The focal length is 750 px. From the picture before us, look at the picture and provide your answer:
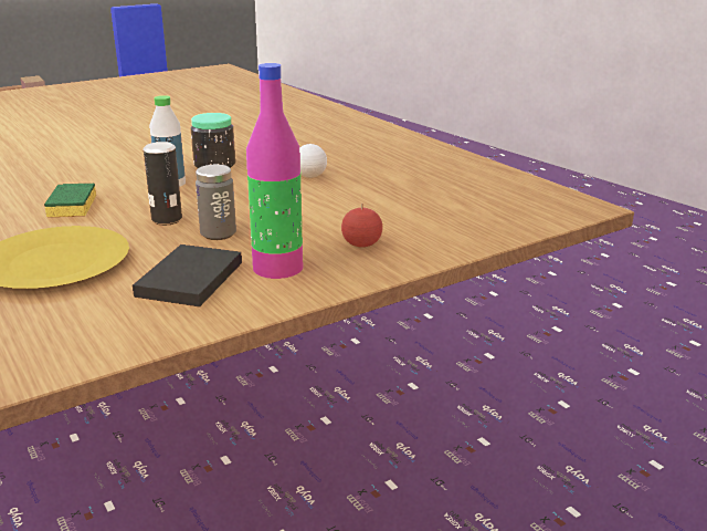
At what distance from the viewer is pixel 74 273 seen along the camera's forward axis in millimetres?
1103

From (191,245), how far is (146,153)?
6.78 inches

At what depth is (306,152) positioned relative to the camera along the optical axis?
1472 mm

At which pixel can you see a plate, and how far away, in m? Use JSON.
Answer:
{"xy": [51, 257], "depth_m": 1.158}

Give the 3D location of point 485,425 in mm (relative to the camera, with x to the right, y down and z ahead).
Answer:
(372, 451, 2144)

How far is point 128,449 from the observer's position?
6.657 feet

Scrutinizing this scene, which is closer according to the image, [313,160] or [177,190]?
[177,190]

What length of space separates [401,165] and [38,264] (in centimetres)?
76.5

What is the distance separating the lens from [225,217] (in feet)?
3.979

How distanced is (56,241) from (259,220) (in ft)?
1.221

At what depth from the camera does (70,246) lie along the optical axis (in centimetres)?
119.6

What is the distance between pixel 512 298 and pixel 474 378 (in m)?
0.576

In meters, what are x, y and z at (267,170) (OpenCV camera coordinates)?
(-0.118, -0.130, 1.033)

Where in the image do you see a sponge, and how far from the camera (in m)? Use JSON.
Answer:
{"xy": [70, 200], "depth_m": 1.317}

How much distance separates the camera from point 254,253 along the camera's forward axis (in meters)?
1.106

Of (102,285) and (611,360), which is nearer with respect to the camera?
(102,285)

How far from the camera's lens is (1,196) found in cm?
141.1

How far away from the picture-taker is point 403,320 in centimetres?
267.8

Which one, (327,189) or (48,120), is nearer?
(327,189)

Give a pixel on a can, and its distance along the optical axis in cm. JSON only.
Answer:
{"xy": [162, 183], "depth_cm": 124.9}

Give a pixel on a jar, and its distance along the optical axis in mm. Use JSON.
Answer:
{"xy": [212, 139], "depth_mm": 1514}
